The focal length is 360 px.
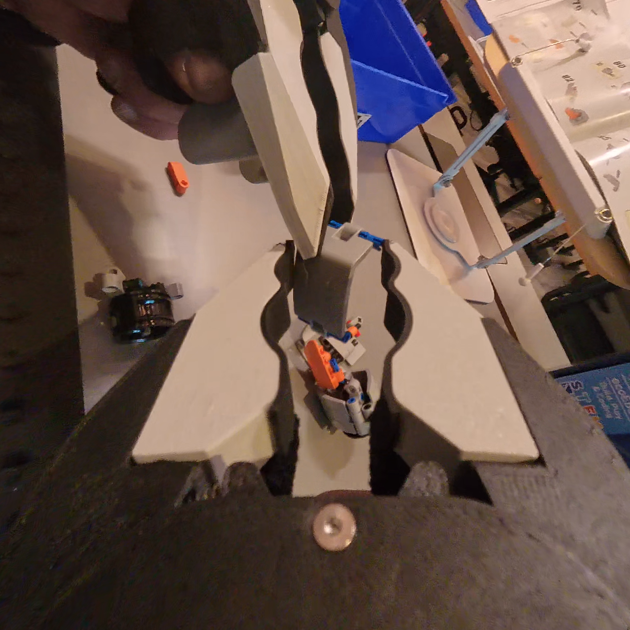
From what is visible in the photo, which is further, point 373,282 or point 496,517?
point 373,282

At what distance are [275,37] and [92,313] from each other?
0.554 feet

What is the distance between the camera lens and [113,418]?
0.073m

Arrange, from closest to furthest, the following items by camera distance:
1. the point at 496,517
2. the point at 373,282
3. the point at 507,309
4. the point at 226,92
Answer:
the point at 496,517, the point at 226,92, the point at 373,282, the point at 507,309

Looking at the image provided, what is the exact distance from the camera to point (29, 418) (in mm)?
161

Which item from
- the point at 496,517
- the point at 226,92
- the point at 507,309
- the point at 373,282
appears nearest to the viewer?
the point at 496,517

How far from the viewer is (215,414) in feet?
0.238

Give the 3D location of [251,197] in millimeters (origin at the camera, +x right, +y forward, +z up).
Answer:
(-53, 300, 101)

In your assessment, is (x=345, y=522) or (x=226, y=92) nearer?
(x=345, y=522)

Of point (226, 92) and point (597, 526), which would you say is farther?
point (226, 92)

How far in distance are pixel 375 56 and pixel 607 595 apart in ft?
1.936

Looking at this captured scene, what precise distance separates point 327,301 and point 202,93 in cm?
8.7

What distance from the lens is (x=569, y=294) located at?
1317mm

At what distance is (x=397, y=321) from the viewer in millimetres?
104

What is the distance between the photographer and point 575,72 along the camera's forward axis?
34.1 centimetres

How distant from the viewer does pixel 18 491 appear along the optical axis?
153 millimetres

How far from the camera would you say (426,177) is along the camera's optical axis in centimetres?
51.2

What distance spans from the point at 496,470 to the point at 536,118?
406 mm

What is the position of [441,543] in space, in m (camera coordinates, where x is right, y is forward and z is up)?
(0.017, 0.050, -0.030)

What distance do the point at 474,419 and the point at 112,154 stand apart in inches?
10.65

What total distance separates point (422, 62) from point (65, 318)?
1.626ft

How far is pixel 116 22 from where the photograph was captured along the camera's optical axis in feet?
0.476

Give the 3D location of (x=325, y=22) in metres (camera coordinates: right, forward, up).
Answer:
(0.005, 0.147, 0.131)
